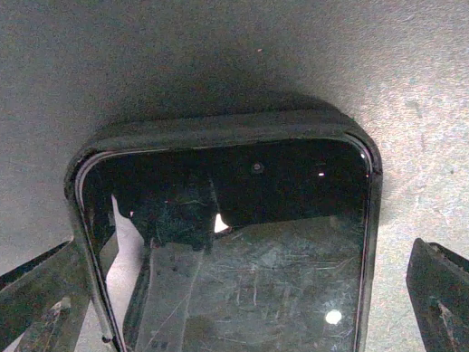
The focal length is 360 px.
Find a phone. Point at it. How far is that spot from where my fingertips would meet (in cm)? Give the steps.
Where the fingertips would meet: at (250, 261), depth ≈ 9.6 cm
Phone: at (227, 226), depth ≈ 8.7 cm
Ahead = object depth - fingertip depth = 8.7 - 9.6 = -0.9 cm
Right of the fingertips ≈ -0.6 cm
Down from the fingertips ≈ -1.1 cm
Distance = √(ahead² + right² + down²) = √((-0.9)² + (-0.6)² + (-1.1)²) = 1.5 cm
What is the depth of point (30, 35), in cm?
7.7
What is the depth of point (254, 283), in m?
0.095
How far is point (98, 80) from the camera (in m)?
0.082
